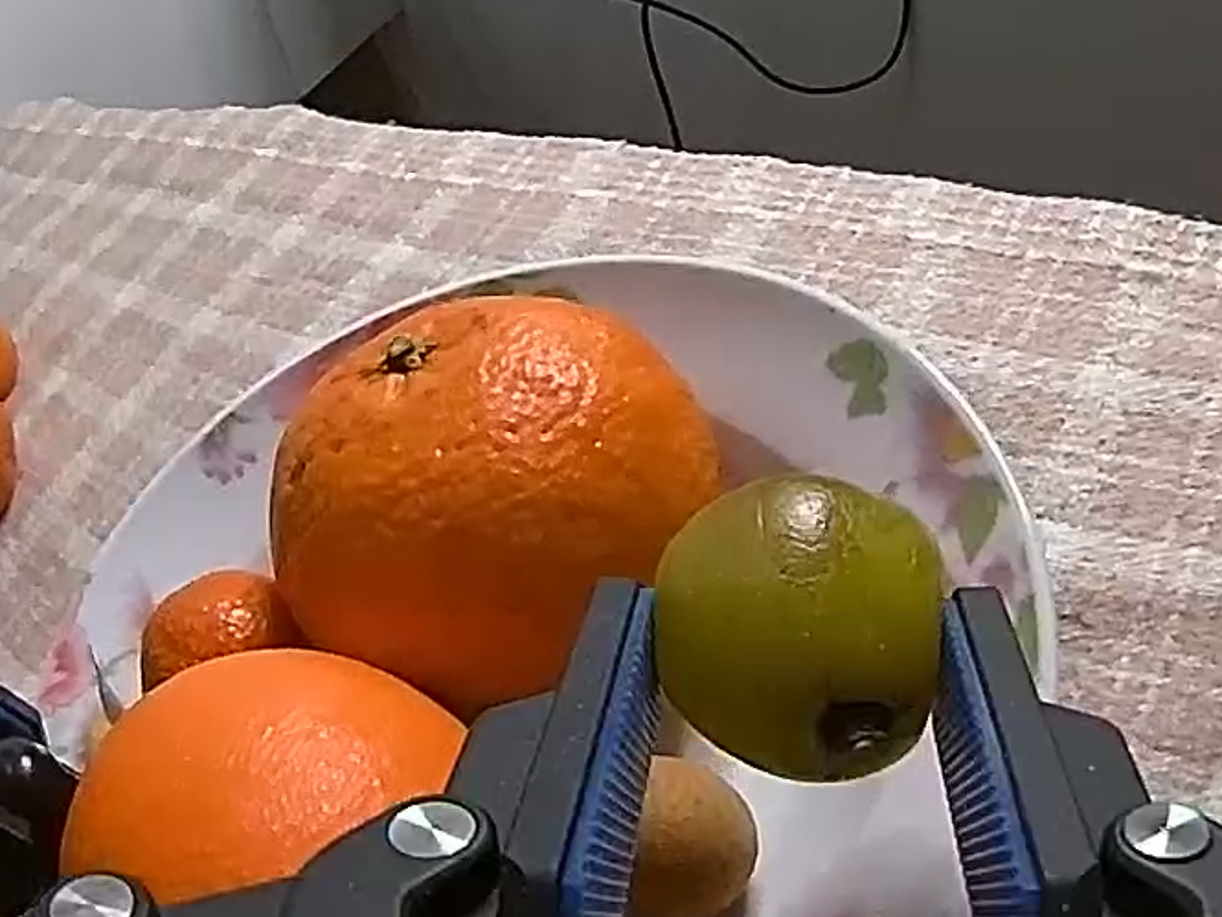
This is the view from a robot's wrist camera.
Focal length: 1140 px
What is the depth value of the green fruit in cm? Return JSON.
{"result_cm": 11.0}

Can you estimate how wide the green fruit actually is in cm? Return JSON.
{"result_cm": 3.0}

